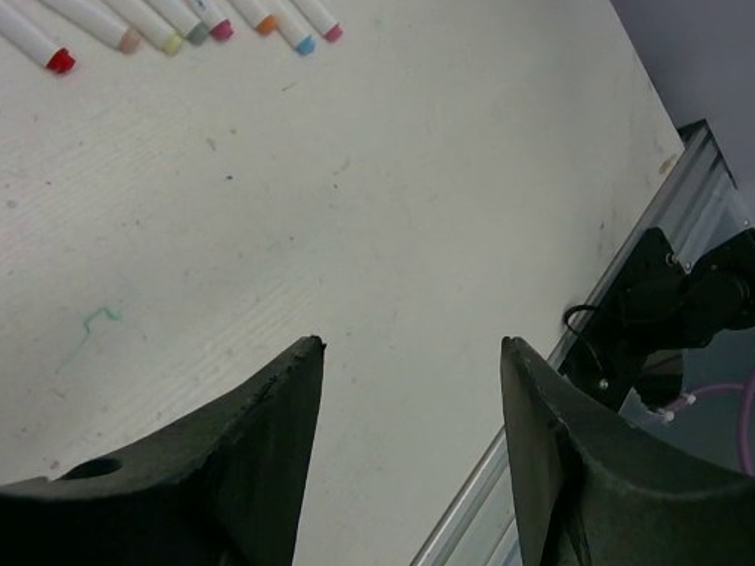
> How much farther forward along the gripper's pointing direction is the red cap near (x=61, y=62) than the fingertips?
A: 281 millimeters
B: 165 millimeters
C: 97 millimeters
B: 165 millimeters
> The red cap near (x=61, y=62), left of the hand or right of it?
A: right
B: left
B: left
